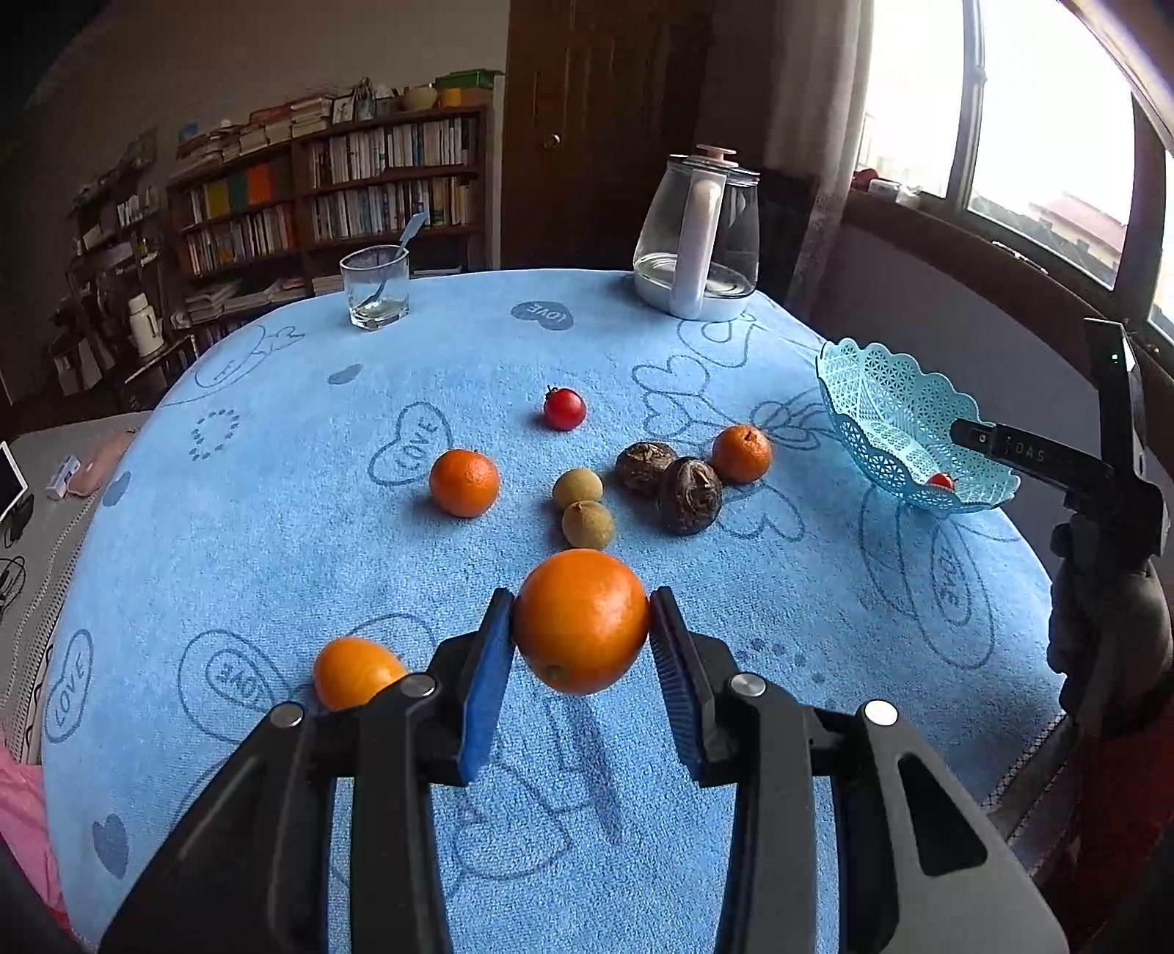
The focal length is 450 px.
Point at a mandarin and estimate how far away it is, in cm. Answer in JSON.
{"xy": [464, 481], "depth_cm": 23.2}
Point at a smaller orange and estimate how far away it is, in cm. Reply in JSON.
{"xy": [356, 672], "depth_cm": 14.9}
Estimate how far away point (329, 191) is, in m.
1.371
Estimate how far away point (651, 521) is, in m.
0.260
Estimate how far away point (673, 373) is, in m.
0.376
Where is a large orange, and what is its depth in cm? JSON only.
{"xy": [580, 621], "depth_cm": 10.3}
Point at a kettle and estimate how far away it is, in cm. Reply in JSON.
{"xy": [698, 235], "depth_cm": 37.1}
